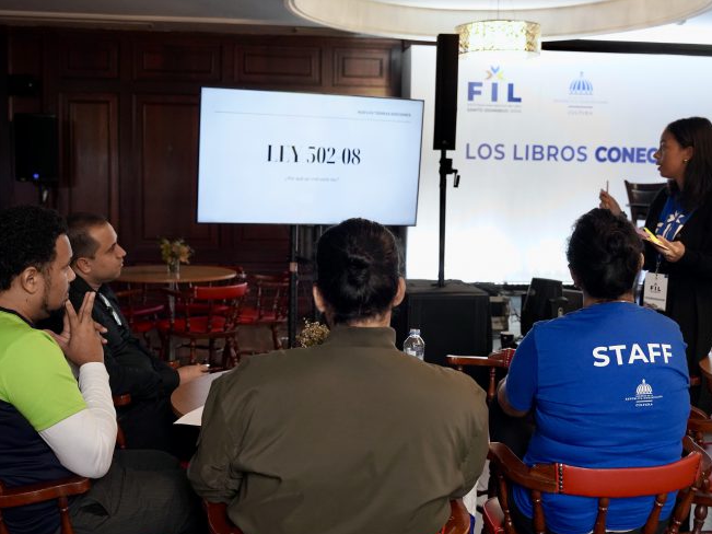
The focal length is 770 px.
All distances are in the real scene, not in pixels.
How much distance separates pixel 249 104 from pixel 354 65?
13.3 ft

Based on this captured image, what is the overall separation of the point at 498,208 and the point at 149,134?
151 inches

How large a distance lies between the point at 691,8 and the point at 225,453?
5.98 metres

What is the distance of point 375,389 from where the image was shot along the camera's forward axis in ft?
4.75

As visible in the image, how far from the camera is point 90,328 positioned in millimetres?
2071

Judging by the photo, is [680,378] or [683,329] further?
[683,329]

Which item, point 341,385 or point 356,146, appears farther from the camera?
point 356,146

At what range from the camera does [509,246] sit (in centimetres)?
831

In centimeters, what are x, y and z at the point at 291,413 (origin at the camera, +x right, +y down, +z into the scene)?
(-12, 27, 143)

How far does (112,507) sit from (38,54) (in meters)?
7.22

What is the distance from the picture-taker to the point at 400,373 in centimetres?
148

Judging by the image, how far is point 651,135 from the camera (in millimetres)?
8376

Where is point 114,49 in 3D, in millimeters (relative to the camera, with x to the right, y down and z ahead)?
(-2544, -2284, 8072)

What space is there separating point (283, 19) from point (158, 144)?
1.90 meters

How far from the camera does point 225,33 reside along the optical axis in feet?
26.7

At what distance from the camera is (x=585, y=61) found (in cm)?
826

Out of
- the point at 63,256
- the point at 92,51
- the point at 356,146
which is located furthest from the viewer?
the point at 92,51

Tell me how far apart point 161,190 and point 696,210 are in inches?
243

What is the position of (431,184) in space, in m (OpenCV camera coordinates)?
(0.80, -0.88, 8.23)

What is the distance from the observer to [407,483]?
1463mm

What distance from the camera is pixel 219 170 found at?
4.47 metres

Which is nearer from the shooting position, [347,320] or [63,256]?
[347,320]

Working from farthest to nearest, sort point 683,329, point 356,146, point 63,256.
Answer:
point 356,146 → point 683,329 → point 63,256
